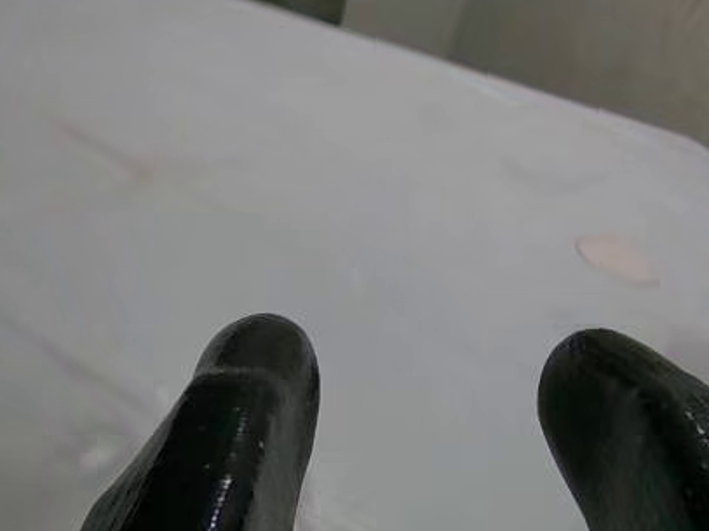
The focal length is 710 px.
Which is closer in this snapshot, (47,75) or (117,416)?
(117,416)

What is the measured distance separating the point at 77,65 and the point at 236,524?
1.176ft

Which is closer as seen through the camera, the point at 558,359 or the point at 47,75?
the point at 558,359

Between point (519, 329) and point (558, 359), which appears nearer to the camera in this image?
point (558, 359)

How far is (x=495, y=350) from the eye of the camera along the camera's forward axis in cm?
25.7

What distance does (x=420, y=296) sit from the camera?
27.5 centimetres

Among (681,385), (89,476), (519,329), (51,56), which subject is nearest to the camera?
(681,385)

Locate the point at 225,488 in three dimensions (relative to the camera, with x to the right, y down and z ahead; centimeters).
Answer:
(-1.1, 2.0, 6.2)

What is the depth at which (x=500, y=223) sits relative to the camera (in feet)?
1.23

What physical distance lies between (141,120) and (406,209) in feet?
0.43

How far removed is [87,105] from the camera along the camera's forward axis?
12.92 inches

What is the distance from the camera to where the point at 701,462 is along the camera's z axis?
0.210 ft

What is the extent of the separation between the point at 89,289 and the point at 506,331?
0.498 ft

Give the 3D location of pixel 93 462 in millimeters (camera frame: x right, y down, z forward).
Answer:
(-59, 45, 160)

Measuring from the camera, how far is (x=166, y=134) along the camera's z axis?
32.9 centimetres

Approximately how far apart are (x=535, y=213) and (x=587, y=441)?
33.4 cm

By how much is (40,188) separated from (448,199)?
206 millimetres

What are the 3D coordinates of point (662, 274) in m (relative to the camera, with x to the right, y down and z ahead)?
(0.174, 0.005, 0.389)

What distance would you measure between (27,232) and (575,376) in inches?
7.58

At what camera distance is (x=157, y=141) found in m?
0.32

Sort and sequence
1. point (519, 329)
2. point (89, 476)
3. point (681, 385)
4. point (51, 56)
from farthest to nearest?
point (51, 56), point (519, 329), point (89, 476), point (681, 385)

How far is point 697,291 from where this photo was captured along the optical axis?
1.260ft

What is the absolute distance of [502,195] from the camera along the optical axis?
41.4 cm
